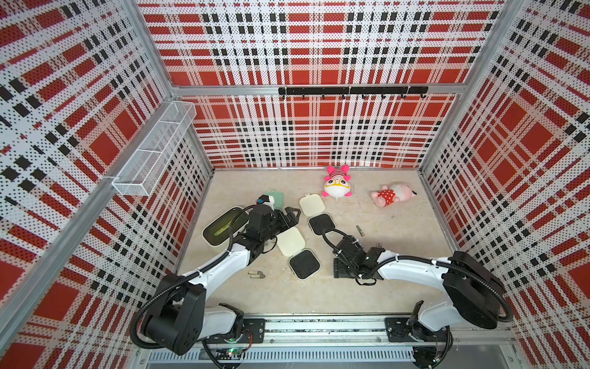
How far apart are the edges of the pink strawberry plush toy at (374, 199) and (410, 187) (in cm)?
18.8
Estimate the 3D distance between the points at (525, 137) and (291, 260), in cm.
88.3
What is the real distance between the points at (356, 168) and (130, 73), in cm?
105.4
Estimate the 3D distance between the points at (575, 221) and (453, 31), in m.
0.68
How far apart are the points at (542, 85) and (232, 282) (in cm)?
117.2
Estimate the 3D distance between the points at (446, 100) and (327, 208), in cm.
69.7
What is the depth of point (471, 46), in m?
0.81
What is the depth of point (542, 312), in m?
0.65
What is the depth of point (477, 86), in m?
0.88
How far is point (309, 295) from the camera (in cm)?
82.9
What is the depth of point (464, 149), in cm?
95.4
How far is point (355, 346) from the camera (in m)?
0.73
